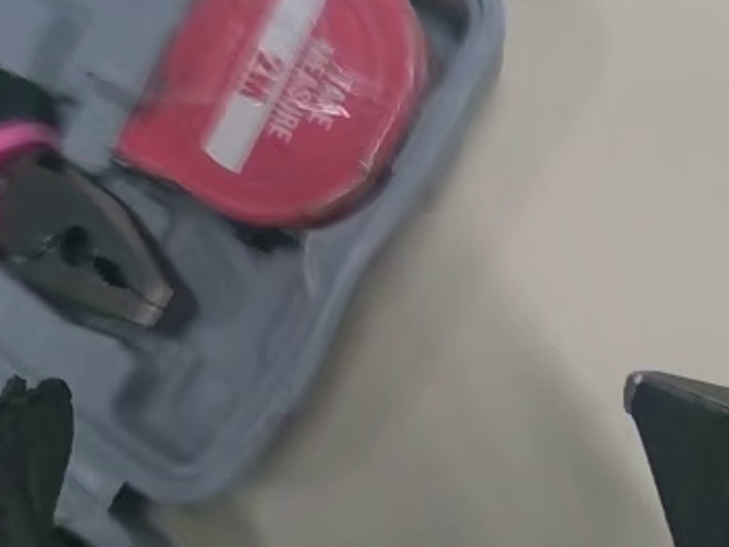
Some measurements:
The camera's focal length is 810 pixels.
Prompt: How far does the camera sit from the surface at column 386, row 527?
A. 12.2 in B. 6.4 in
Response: B. 6.4 in

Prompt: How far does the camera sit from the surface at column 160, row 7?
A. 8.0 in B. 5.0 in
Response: A. 8.0 in

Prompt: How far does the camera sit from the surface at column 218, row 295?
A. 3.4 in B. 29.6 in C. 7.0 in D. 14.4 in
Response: C. 7.0 in

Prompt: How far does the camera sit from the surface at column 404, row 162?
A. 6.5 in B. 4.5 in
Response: A. 6.5 in

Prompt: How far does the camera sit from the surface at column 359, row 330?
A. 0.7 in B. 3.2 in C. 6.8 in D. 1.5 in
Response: C. 6.8 in

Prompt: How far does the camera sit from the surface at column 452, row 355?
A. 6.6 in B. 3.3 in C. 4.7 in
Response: A. 6.6 in

